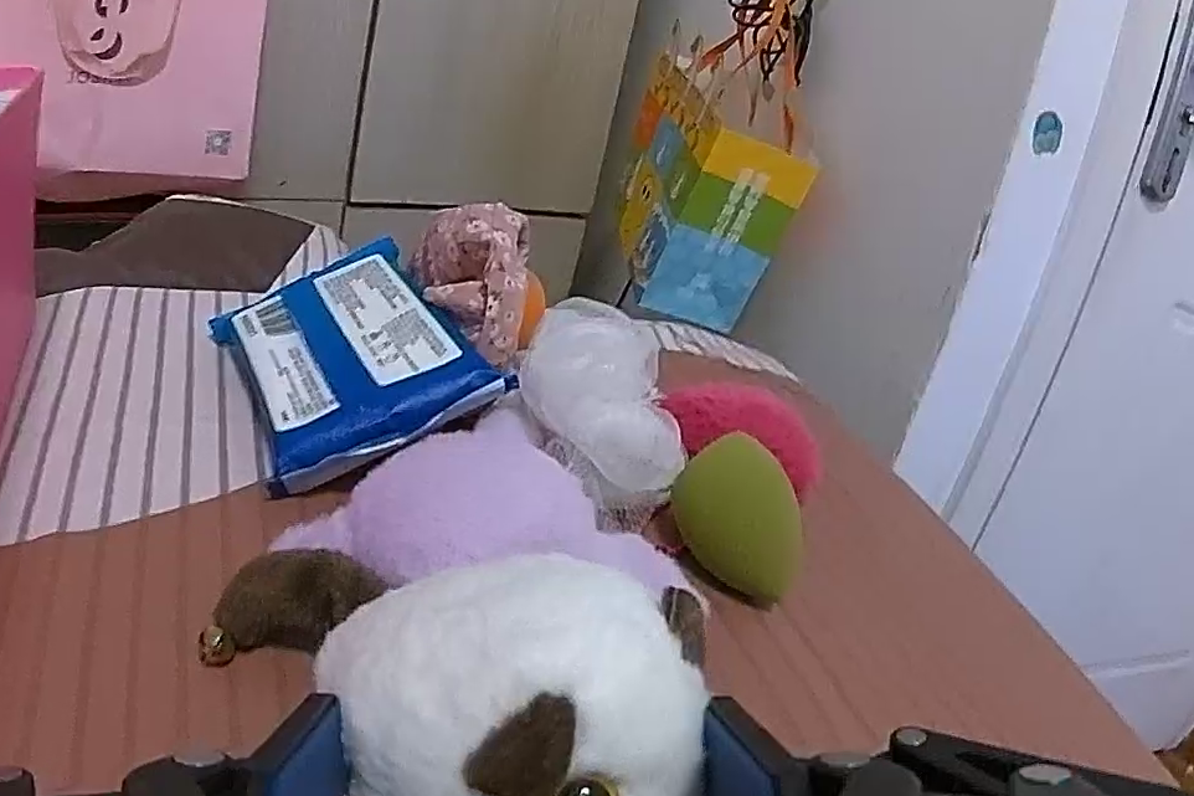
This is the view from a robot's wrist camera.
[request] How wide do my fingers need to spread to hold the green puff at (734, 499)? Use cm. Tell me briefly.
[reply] The green puff at (734, 499) is roughly 5.0 centimeters across.
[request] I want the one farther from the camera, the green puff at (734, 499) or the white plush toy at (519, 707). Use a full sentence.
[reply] Comparing how far the green puff at (734, 499) and the white plush toy at (519, 707) are from the camera, the farther is the green puff.
